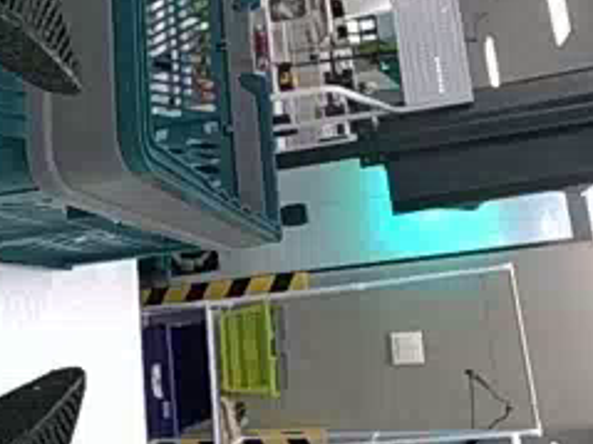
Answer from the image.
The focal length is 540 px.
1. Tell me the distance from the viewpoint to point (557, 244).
2183 millimeters
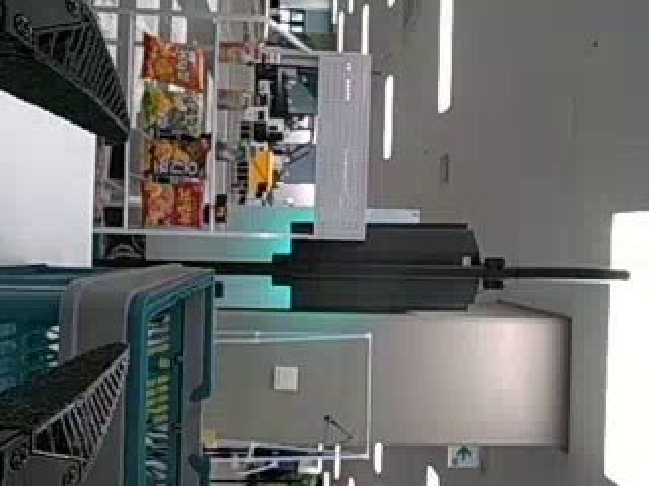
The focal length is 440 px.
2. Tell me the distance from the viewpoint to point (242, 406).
2315 millimeters
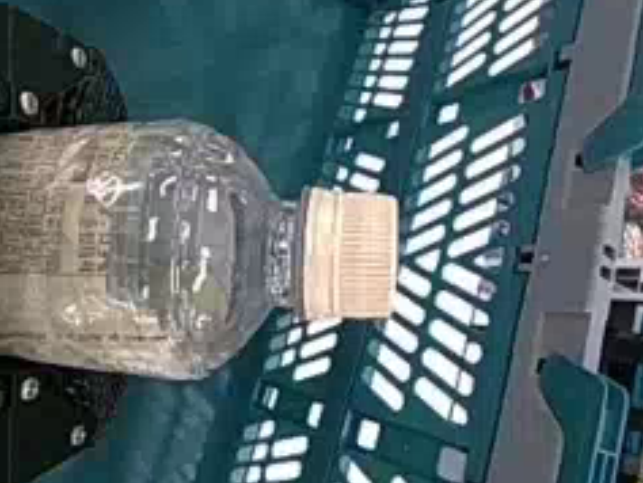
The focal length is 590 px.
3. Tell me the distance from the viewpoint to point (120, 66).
353 millimeters
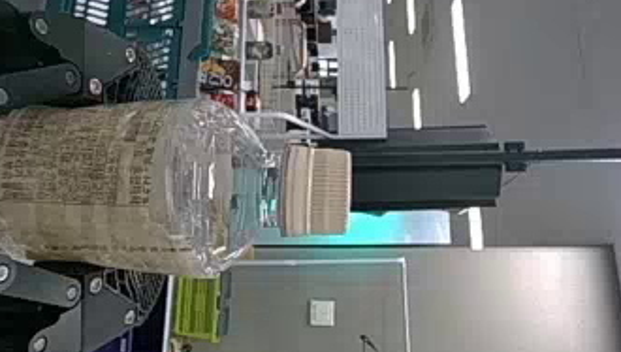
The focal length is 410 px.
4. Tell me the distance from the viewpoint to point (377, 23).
1756 millimeters
